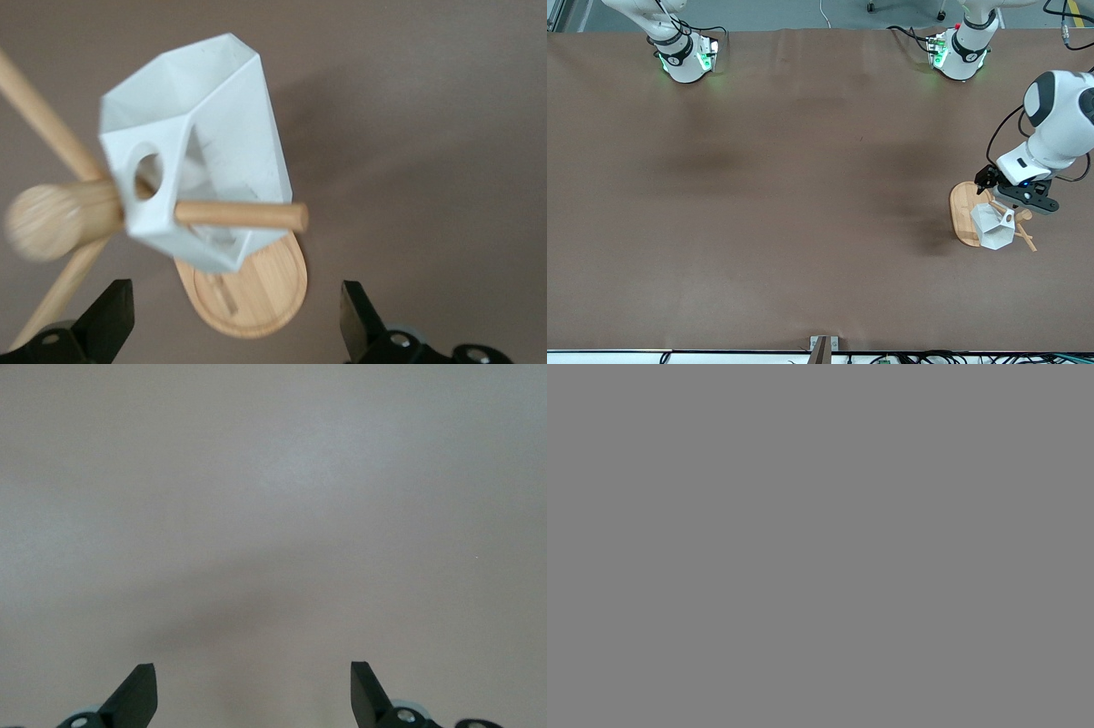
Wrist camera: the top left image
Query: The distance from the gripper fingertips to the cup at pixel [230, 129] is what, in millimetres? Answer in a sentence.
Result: The cup at pixel [230, 129] lies roughly 80 millimetres from the fingertips.
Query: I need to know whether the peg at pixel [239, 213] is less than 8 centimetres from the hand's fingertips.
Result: yes
